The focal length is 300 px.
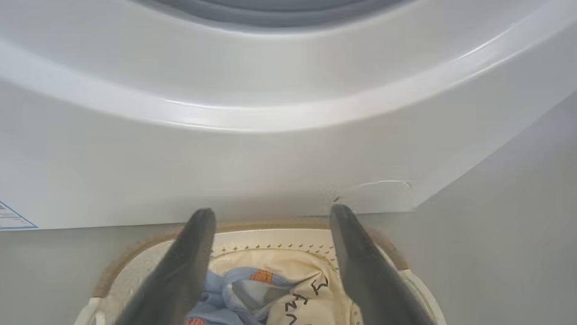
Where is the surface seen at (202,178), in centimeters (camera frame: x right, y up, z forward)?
(-8.5, -1.7, 29.3)

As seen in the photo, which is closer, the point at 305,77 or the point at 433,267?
the point at 305,77

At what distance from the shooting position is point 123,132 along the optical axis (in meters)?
0.210

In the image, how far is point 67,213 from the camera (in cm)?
30.6

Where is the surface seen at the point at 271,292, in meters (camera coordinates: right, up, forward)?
(-0.019, -0.148, 0.335)

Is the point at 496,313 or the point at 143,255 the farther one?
the point at 496,313

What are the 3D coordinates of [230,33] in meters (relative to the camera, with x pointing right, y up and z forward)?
(-0.035, 0.077, 0.177)

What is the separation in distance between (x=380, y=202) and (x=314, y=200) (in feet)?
0.351

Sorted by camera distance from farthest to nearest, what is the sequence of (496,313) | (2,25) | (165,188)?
(496,313) > (165,188) > (2,25)

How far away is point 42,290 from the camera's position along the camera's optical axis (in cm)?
32.9

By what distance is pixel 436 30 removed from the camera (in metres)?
0.201

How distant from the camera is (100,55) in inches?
6.69

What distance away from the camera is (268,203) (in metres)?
0.378

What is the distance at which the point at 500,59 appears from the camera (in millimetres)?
212

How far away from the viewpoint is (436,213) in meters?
0.508

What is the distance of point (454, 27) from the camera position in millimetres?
201

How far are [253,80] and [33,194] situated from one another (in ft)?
0.764

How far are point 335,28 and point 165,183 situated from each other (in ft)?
0.693

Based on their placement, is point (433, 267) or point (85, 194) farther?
point (433, 267)

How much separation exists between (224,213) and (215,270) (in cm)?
8.5

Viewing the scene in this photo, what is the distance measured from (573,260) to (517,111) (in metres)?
0.438

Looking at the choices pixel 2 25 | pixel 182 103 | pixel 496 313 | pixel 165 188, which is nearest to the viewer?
pixel 2 25

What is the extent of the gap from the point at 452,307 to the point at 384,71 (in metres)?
0.382
